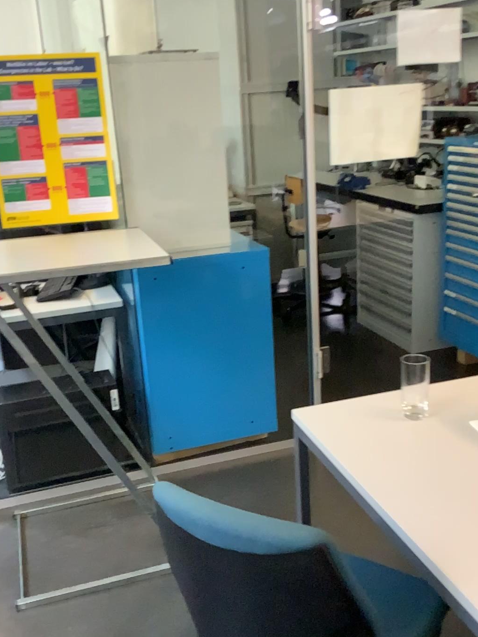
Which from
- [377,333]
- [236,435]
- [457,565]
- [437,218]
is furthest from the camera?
[377,333]

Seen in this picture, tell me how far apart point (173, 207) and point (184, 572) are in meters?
1.90

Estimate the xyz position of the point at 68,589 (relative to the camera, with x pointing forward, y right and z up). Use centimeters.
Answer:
(246, -56, -90)

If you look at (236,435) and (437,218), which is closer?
(236,435)

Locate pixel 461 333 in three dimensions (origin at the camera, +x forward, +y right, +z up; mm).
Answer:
(4147, 1250, -85)

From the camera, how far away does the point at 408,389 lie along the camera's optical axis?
2021 millimetres

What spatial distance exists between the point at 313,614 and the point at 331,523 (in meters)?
1.75

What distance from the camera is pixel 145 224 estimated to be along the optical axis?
9.72 ft

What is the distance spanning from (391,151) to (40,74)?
1.45 m

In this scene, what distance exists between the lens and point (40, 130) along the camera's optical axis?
2700 millimetres

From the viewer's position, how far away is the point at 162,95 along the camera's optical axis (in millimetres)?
2844

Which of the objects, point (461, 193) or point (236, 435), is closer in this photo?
point (236, 435)

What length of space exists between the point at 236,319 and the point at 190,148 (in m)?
0.75

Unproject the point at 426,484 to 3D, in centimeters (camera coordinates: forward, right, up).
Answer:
(158, 40, -36)

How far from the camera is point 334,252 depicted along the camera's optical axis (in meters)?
4.87

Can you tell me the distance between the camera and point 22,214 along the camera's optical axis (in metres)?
2.75

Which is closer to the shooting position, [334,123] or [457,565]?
[457,565]

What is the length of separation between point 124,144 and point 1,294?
2.71ft

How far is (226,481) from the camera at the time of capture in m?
3.12

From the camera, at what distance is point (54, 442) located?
3121 mm

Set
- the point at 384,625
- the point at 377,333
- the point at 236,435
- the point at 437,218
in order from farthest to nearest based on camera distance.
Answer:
the point at 377,333, the point at 437,218, the point at 236,435, the point at 384,625

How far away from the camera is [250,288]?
3.20 meters

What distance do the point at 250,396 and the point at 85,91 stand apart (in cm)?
147
